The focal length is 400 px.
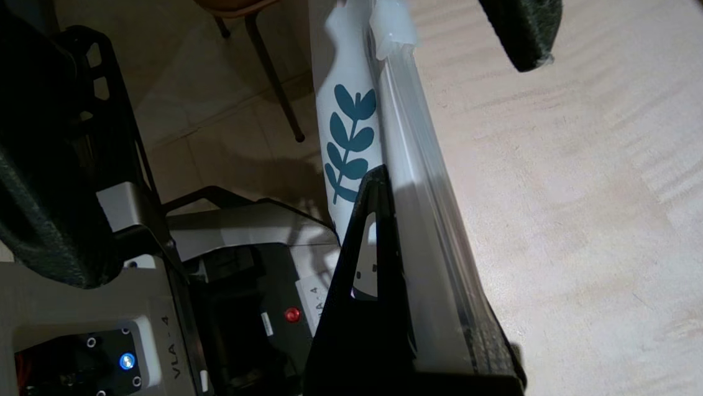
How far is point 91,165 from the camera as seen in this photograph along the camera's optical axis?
1.511 feet

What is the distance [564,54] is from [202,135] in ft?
3.381

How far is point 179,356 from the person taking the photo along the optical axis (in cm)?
40.1

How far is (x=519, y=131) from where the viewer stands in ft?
0.706

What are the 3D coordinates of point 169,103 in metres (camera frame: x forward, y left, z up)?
(1.152, 0.522, 0.273)

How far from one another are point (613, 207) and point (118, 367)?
1.526ft

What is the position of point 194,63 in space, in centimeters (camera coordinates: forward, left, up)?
(116.6, 45.6, 39.1)

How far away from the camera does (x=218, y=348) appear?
1.651ft

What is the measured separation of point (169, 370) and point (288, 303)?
343 millimetres

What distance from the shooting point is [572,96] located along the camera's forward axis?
0.706 feet

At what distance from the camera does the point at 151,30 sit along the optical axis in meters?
1.230

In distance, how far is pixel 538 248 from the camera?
0.658ft

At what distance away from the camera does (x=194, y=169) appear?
3.550ft

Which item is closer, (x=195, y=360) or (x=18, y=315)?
(x=18, y=315)

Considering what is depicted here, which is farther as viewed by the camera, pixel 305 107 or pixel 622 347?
pixel 305 107

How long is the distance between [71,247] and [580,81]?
0.239 metres

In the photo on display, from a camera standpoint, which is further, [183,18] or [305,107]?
[183,18]

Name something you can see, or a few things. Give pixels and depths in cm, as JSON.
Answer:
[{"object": "slider", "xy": [391, 27], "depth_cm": 7.7}]
